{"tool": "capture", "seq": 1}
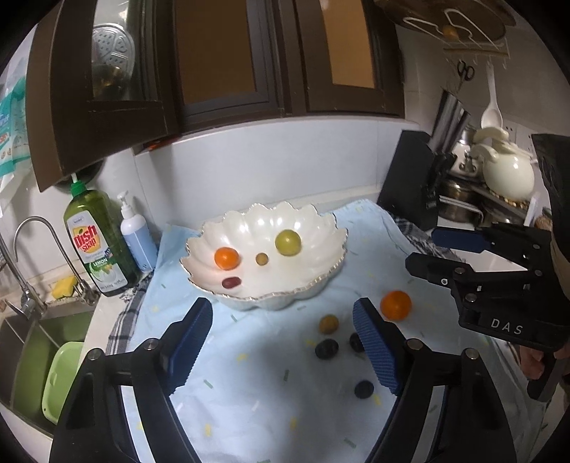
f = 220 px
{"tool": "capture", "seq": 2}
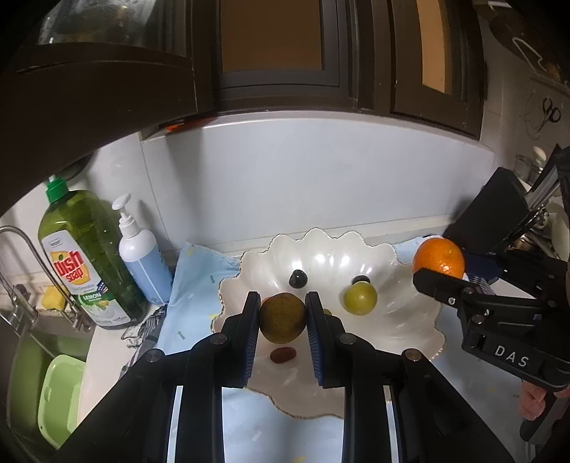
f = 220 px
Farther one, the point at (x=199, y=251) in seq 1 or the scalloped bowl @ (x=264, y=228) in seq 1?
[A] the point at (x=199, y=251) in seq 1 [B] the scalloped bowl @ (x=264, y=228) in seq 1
[B]
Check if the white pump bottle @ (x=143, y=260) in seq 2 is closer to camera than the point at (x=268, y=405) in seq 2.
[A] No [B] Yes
[A]
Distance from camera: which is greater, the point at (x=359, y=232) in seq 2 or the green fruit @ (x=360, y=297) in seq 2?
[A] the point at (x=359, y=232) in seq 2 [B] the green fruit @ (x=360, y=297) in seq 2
[A]
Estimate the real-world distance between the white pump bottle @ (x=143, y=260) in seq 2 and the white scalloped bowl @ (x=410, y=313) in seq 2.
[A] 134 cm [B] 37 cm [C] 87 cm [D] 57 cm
[B]
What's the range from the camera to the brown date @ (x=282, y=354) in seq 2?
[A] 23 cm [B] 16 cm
[A]
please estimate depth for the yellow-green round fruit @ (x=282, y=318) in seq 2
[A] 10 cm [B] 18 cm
[A]
